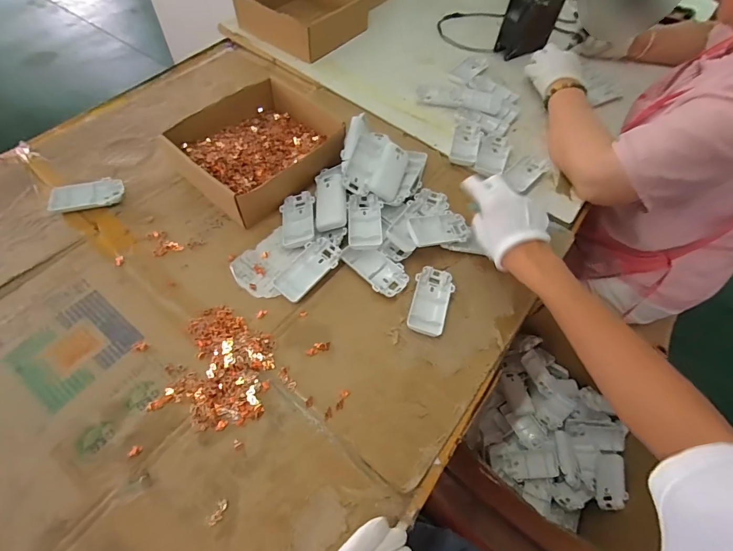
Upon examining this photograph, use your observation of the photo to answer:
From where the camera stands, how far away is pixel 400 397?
45.3cm

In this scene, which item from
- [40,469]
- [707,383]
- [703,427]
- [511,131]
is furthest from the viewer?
[707,383]

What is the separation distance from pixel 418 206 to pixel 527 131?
0.283 m

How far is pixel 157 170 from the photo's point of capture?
597 millimetres

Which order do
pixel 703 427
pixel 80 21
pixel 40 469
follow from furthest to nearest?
1. pixel 80 21
2. pixel 40 469
3. pixel 703 427

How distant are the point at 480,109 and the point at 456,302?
0.372 m

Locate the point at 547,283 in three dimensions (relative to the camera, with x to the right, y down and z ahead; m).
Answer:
(0.205, 0.009, 0.445)

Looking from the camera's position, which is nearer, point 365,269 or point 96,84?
point 365,269

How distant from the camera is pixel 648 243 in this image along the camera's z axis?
26.81 inches

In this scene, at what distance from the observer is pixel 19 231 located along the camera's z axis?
53.5 centimetres

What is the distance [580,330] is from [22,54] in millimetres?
2442

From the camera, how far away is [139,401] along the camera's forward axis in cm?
42.7

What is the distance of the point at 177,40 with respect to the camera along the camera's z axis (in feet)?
4.101

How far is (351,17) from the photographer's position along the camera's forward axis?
0.757 metres

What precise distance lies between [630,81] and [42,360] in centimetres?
103.6

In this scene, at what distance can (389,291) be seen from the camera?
1.666ft

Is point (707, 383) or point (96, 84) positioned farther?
point (96, 84)

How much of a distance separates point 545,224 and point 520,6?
51.5 centimetres

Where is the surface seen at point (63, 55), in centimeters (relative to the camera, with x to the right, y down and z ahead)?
(-143.0, -103.6, 185.2)

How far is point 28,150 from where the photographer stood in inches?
23.72

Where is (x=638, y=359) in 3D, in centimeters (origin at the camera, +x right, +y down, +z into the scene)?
(26.8, 8.2, 38.6)

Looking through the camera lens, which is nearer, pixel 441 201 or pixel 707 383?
pixel 441 201

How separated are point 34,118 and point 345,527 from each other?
237.2 cm
